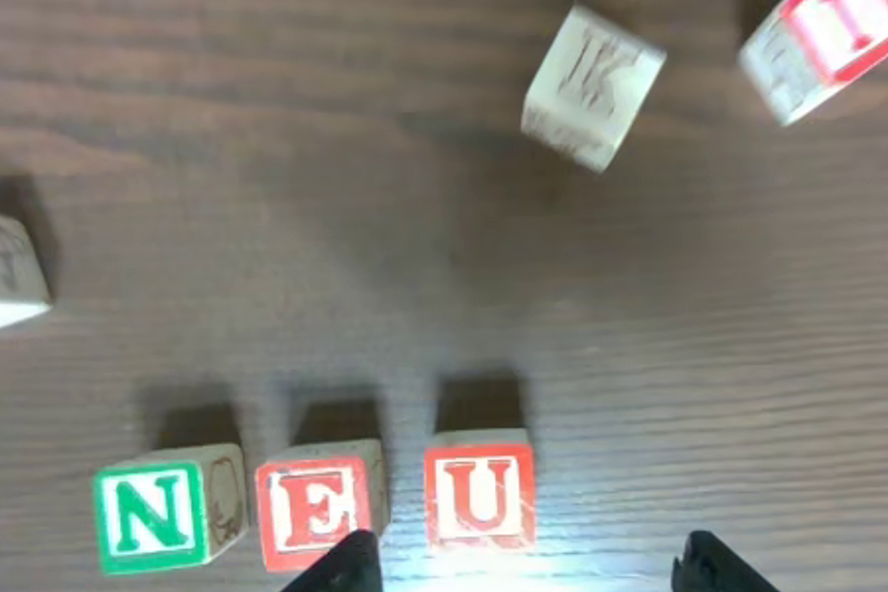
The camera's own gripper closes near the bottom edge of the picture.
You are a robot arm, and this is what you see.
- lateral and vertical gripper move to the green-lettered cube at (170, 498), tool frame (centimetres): left by 9.7, down by 4.4
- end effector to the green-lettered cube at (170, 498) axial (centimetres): 6.8
